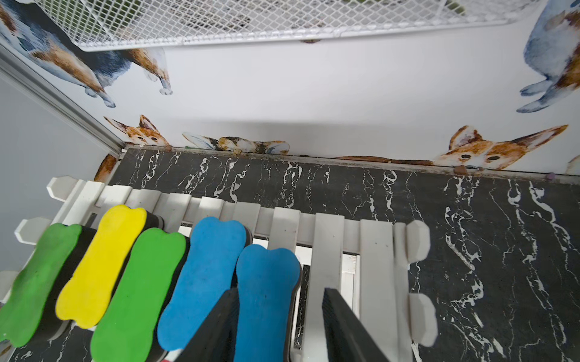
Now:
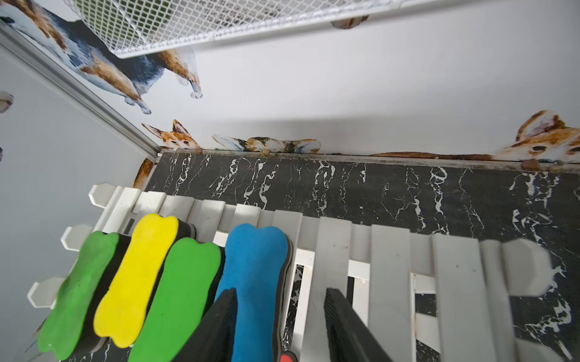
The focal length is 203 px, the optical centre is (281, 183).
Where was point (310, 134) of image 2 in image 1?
[279, 136]
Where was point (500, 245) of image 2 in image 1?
[405, 226]
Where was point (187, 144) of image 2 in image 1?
[155, 140]
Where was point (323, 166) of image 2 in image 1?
[291, 166]
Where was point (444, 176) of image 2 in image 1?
[394, 178]
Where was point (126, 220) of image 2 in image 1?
[88, 213]
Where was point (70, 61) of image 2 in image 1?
[20, 45]
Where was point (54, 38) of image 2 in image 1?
[2, 18]
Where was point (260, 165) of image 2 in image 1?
[231, 164]
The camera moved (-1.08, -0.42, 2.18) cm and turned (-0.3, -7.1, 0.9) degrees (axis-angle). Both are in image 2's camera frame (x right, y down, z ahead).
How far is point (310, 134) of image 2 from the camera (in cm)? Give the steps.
Same point in image 1: (279, 136)
Lens distortion: small
Corrected for the turn = (279, 136) rotated by (0.3, 7.1, -0.9) degrees = (304, 134)
Parallax in x = 304 − 310 = -6 px, too small to triangulate
Estimated depth ≈ 46.1 cm
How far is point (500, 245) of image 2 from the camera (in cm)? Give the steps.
Same point in image 1: (405, 226)
Lens distortion: small
Corrected for the turn = (405, 226) rotated by (0.3, 7.1, -0.9) degrees = (443, 226)
Parallax in x = 443 − 500 = -57 px
Pixels from centre = 443 − 281 = 162 px
Depth = (focal length × move right − pixels from centre × move ahead) ÷ parallax = (203 × (-1.08) − 162 × 2.18) ÷ (-57) = (-219.24 − 353.16) ÷ (-57) = -572.4 ÷ (-57) = 10.0 cm
